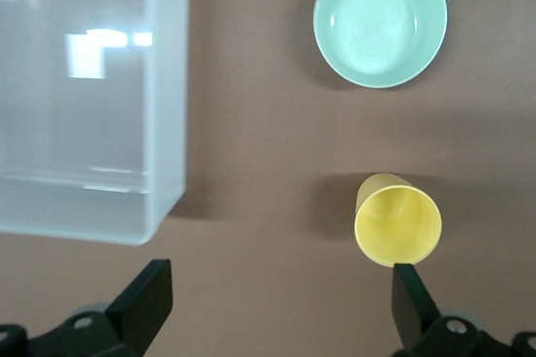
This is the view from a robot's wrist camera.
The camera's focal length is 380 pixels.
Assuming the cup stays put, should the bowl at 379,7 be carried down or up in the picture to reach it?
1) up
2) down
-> 2) down
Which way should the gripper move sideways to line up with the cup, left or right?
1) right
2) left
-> 1) right
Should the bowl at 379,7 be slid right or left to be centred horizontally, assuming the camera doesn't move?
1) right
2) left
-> 2) left
